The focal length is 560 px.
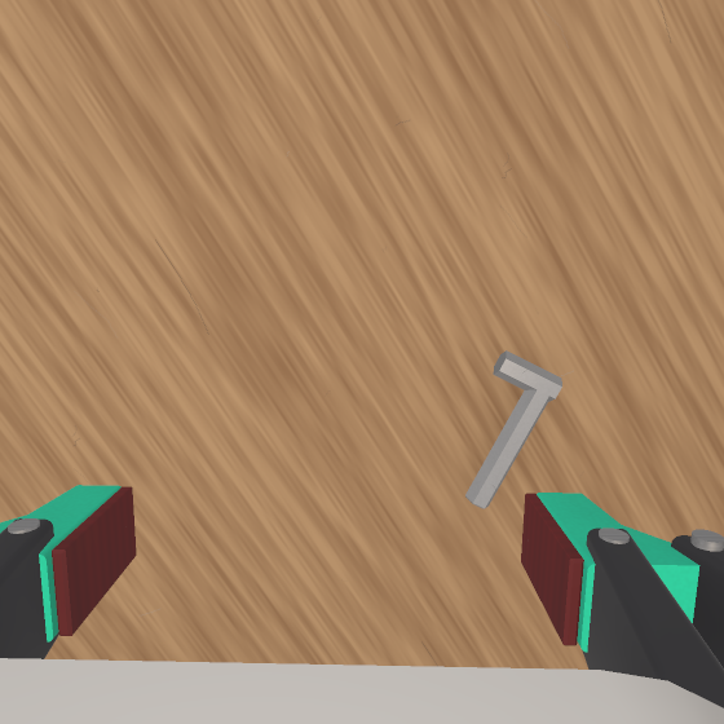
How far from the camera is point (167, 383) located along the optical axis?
0.191 m

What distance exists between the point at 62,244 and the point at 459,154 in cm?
13.1

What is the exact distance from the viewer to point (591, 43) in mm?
170

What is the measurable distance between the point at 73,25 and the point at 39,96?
24 millimetres

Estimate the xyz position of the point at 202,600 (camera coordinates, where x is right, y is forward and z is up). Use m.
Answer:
(-0.058, 0.205, -0.087)

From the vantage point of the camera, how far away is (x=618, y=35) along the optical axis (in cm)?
17.0

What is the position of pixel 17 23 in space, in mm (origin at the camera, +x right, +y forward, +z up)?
(-105, 172, 103)

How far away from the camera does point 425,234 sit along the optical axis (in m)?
0.181

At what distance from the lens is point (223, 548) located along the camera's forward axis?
0.661 ft

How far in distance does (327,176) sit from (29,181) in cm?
9.6

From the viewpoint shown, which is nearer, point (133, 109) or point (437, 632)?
point (133, 109)

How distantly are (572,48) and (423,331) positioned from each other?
97mm

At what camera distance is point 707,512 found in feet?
0.644

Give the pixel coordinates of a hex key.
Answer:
(516, 424)

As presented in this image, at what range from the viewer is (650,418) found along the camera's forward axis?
19.1 cm

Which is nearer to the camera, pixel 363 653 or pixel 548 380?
pixel 548 380

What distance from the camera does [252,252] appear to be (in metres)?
0.183
